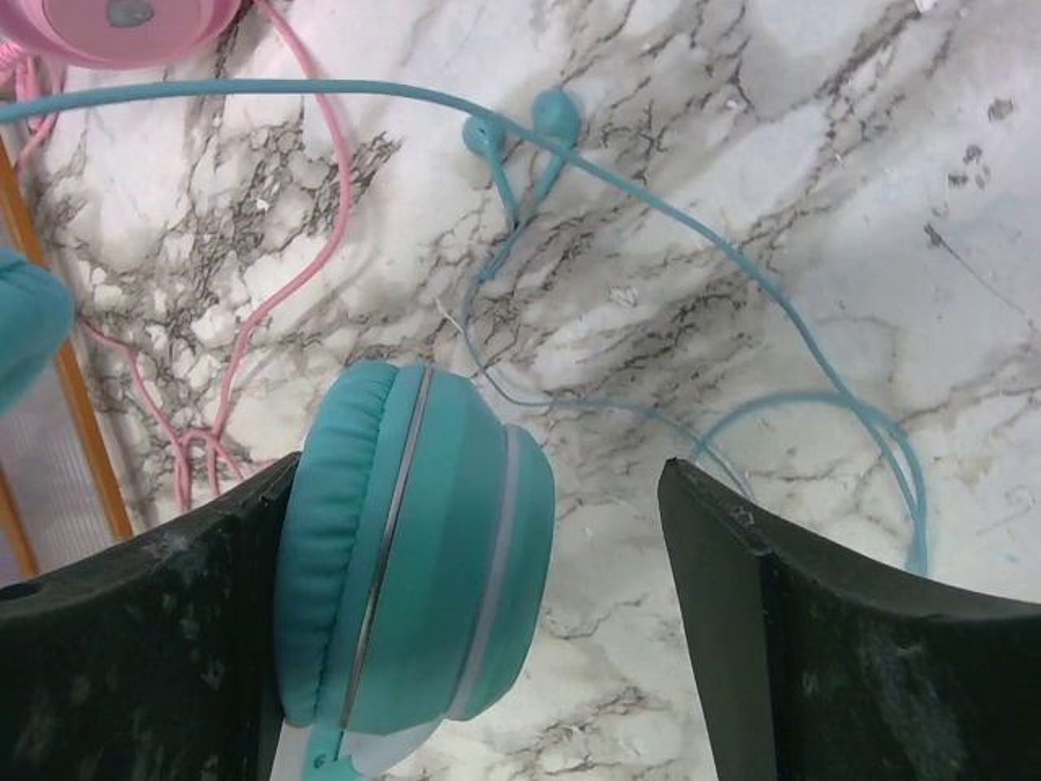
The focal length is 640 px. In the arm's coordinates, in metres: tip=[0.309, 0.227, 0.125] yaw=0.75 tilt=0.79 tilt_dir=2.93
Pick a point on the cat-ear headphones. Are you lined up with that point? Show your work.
Cat-ear headphones: pixel (88, 33)
Spot straight below the gripper: (500, 478)
Error right in the image ≈ -0.207 m
Error up in the image ≈ 0.134 m
Image right, in the arm's axes = (cos(yaw), sin(yaw)) = (cos(0.75), sin(0.75)) = (0.732, 0.682)
Image up, in the arm's axes = (-sin(yaw), cos(yaw)) = (-0.682, 0.732)
Move = error right × image right + error up × image up = -0.207 × (0.732, 0.682) + 0.134 × (-0.682, 0.732) = (-0.243, -0.043) m
Target = tip + move = (0.309, 0.227) + (-0.243, -0.043) = (0.066, 0.184) m
Distance to move = √((-0.243)² + (-0.043)²) = 0.247 m
Lined up (within 0.02 m)? 0.247 ≥ 0.02, so no
